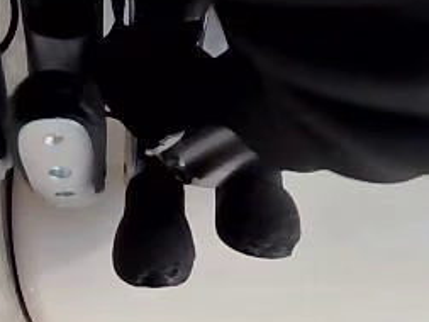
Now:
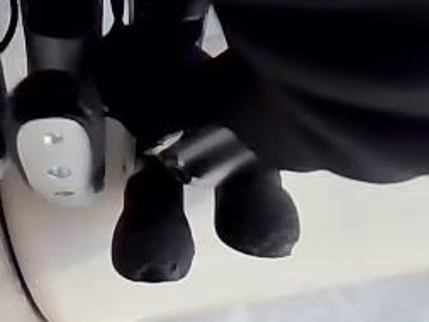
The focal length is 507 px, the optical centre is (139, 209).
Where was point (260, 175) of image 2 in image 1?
on the gripper
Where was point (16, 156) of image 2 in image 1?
on the gripper
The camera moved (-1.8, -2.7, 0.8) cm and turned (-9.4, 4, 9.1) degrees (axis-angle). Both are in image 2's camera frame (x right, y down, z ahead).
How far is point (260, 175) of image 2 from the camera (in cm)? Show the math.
Match in image 1: it moves with the camera, so can't triangulate
Depth by eye ≈ 9.8 cm
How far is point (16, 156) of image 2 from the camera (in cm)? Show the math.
Match in image 1: it moves with the camera, so can't triangulate
Depth by eye ≈ 10.4 cm
